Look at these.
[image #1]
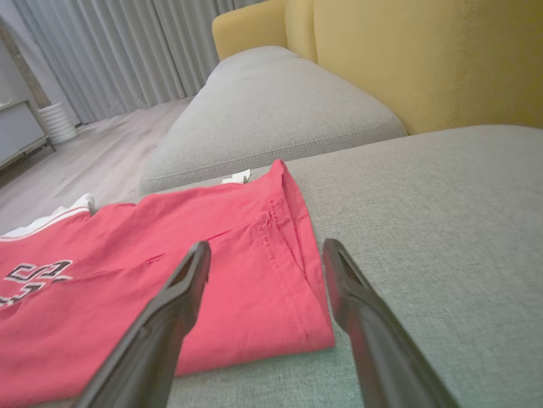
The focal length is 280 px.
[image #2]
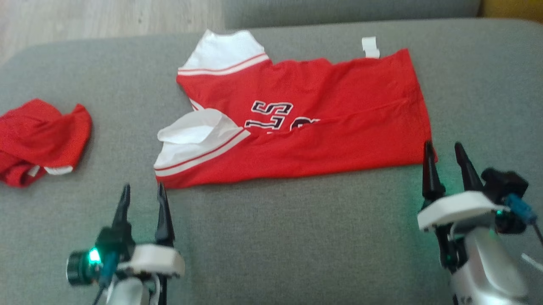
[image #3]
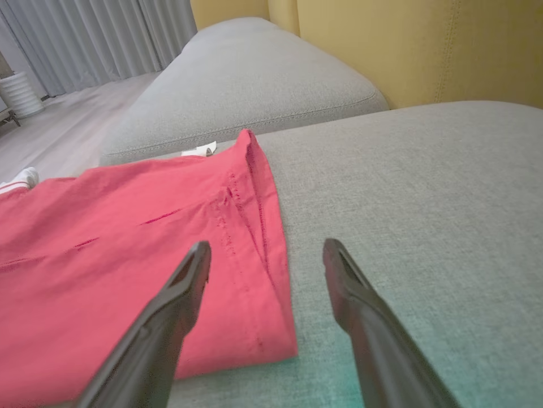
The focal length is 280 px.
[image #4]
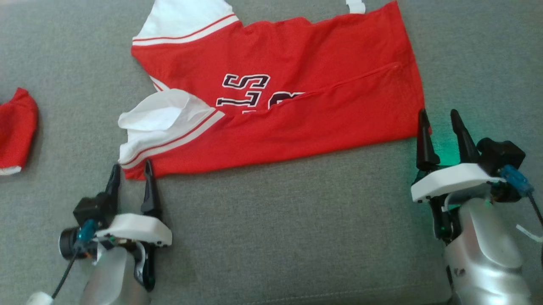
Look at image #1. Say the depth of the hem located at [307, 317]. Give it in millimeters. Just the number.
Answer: 149
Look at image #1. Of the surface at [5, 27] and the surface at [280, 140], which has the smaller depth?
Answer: surface at [280, 140]
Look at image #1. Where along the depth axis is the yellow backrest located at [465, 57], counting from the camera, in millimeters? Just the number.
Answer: 428
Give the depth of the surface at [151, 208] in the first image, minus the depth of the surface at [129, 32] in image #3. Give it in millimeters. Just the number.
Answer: -2752
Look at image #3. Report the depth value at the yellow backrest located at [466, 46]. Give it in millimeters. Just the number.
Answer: 402
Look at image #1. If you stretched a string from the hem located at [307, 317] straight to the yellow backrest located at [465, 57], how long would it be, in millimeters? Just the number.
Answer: 476
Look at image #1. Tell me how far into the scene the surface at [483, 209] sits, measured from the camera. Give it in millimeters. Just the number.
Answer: 214
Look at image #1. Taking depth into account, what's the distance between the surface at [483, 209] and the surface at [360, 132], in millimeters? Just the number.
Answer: 339
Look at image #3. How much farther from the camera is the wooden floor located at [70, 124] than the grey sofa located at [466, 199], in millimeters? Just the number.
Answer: 1879
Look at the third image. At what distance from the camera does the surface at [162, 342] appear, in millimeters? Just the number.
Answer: 65
